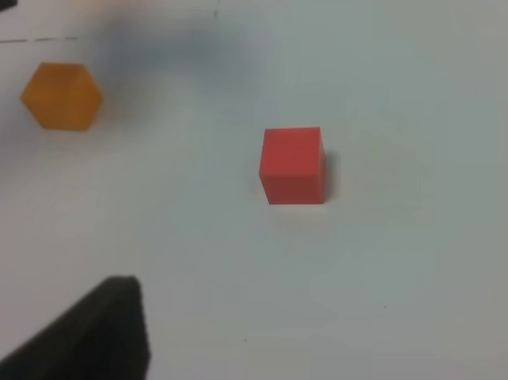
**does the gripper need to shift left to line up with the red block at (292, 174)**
Yes.

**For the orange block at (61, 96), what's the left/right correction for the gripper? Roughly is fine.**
Left by 20 cm.

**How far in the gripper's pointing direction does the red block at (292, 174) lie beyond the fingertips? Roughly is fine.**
Approx. 26 cm.

